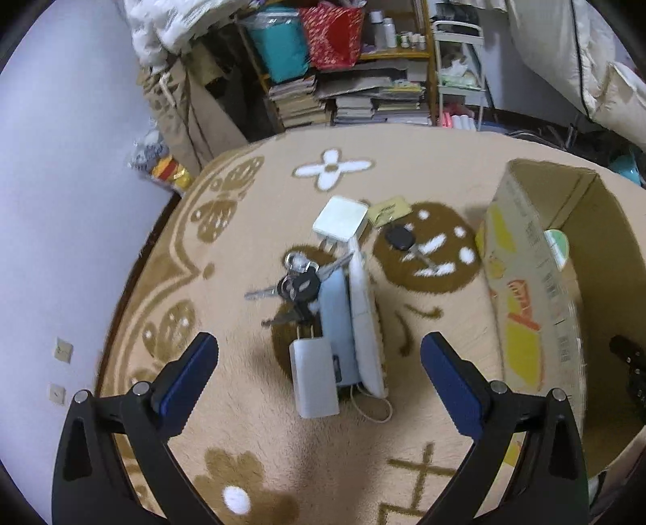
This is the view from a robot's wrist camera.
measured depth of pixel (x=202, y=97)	76.4 centimeters.
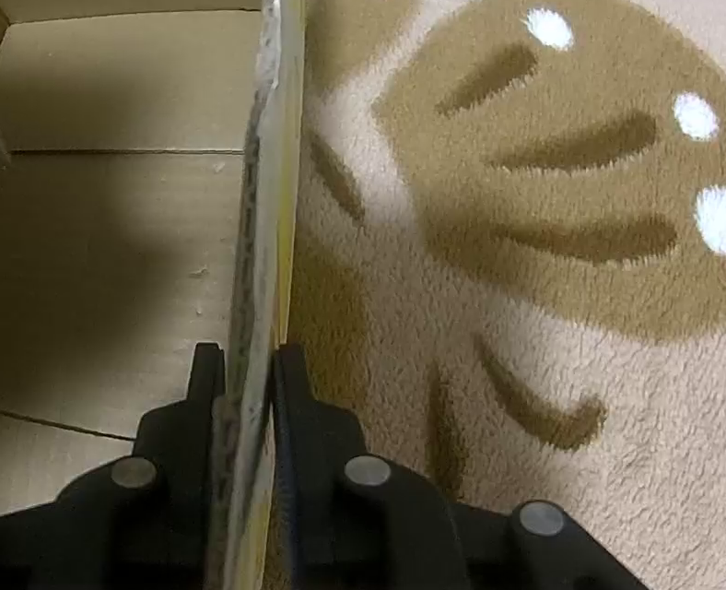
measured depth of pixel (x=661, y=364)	17.8 centimeters.
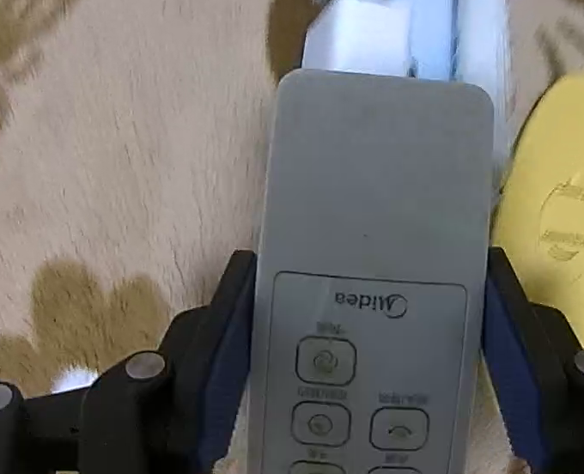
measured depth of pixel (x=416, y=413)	10.7 centimeters.
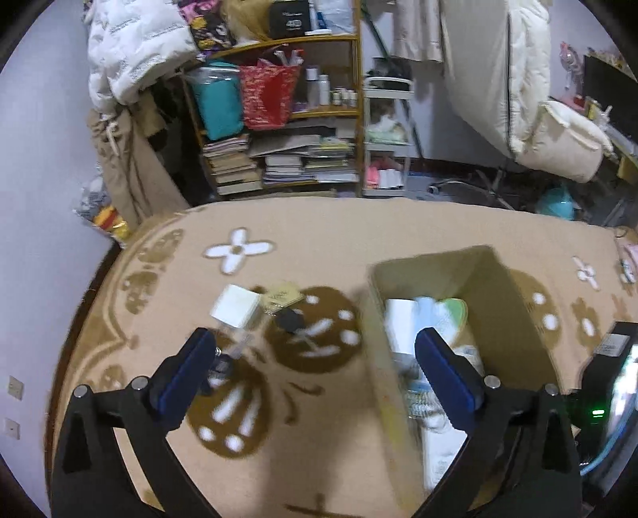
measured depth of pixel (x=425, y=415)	18.0 centimeters.
